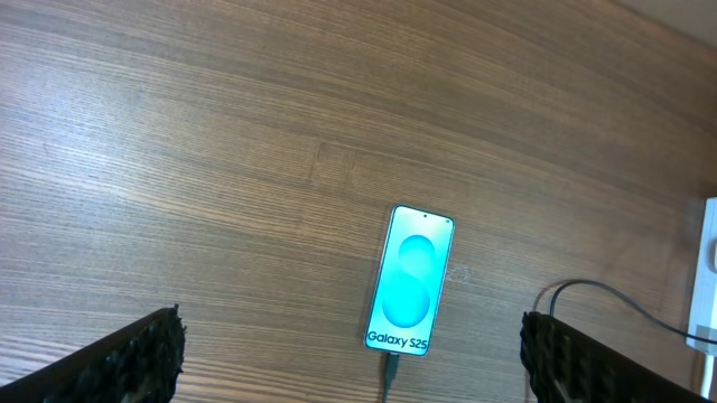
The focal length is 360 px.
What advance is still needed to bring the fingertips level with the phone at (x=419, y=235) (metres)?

Around 0.252 m forward.

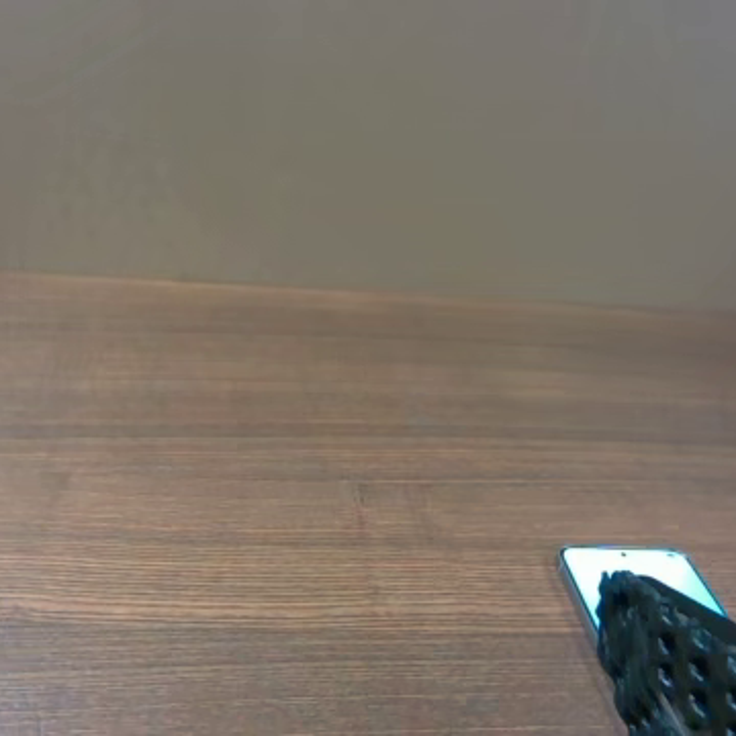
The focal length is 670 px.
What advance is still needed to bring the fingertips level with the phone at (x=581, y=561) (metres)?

Around 0.194 m forward.

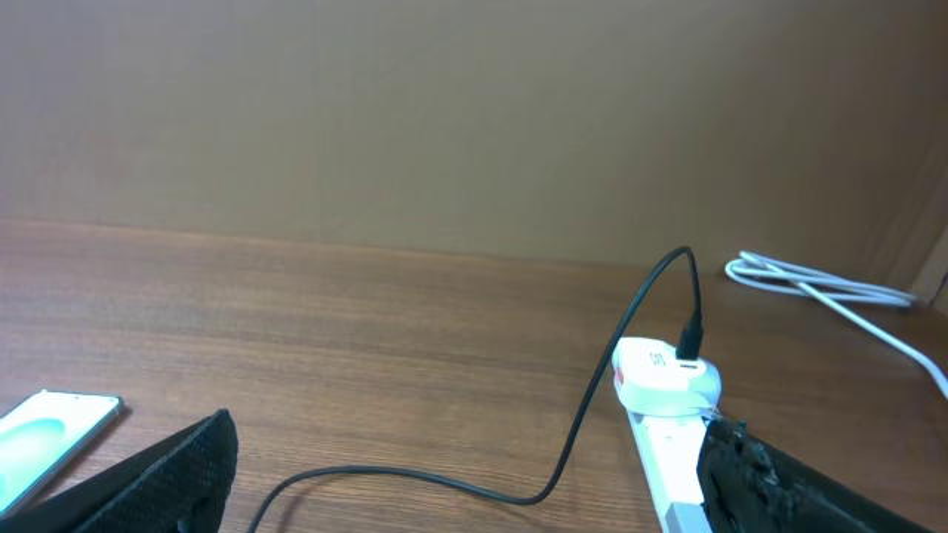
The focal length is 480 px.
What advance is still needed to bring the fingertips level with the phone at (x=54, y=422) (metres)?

Around 0.177 m forward.

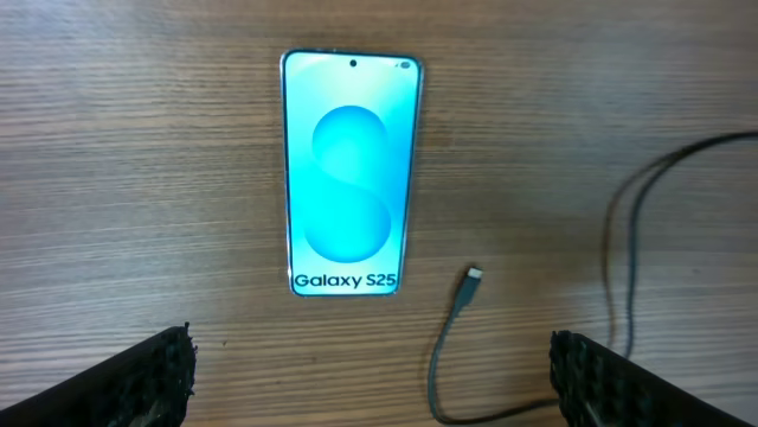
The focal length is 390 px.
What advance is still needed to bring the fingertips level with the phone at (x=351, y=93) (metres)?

Around 0.132 m forward.

